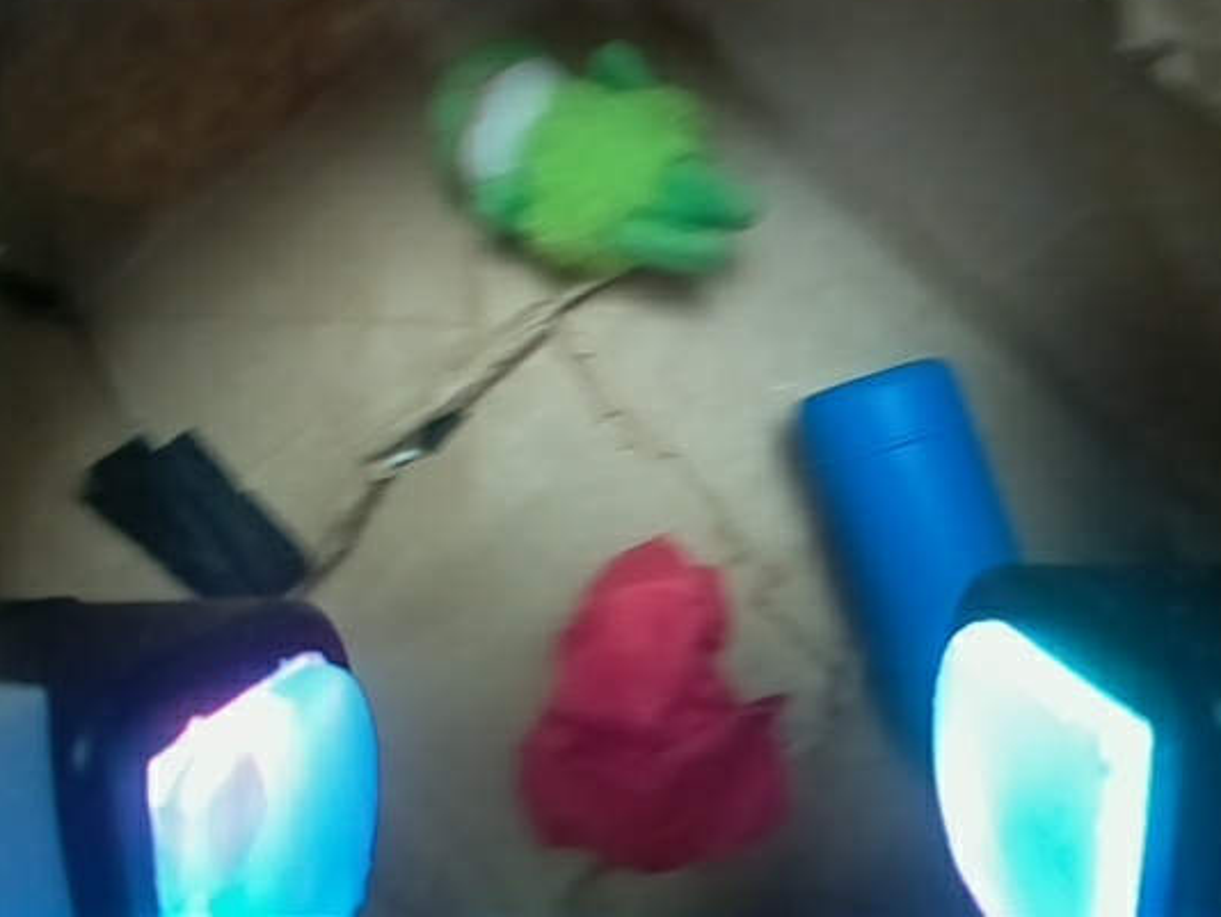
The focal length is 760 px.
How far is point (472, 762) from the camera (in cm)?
16.4
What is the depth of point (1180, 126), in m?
0.11
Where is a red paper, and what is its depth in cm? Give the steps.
Location: (655, 723)
Endpoints: (653, 540), (653, 872)
Size in pixels = 872 − 540 = 332 px
Physical size ≈ 5.9 cm
Distance = focal length × physical size ÷ size in pixels = 760 × 5.9 ÷ 332 = 13.5 cm
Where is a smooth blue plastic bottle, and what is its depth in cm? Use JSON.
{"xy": [908, 506], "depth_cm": 14.2}
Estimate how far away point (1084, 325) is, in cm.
15.8
